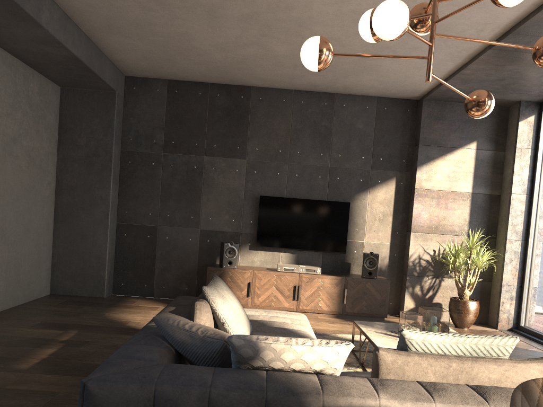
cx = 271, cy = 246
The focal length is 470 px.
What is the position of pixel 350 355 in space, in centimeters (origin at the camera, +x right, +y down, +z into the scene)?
(73, 101, 436)

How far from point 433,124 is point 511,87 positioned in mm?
1065

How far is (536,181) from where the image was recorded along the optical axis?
19.9 feet

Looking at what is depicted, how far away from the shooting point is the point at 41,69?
5.43 m

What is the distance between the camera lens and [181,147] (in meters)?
6.53

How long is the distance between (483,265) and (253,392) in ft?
16.7

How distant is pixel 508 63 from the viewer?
482cm

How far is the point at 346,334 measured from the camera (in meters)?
5.30

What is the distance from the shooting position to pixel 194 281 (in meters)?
6.63

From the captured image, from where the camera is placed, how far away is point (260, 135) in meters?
6.54

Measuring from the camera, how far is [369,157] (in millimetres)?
6580

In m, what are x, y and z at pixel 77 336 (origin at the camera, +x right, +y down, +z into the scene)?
(-1.82, 0.84, 4.37)

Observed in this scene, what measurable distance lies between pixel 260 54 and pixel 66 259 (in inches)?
144

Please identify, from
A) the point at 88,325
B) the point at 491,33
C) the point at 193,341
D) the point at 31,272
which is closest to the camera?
the point at 193,341

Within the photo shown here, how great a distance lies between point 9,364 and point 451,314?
5.05m

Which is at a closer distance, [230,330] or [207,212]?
[230,330]

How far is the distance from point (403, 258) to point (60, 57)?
16.3 ft

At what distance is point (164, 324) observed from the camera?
2265mm

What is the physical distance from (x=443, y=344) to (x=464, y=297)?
439 centimetres

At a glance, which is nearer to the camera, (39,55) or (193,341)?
(193,341)

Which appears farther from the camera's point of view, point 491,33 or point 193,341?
point 491,33

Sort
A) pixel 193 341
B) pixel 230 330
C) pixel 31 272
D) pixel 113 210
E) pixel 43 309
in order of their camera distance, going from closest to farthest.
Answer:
1. pixel 193 341
2. pixel 230 330
3. pixel 43 309
4. pixel 31 272
5. pixel 113 210

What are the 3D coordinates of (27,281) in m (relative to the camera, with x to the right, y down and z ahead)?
(-2.95, 0.42, 5.68)
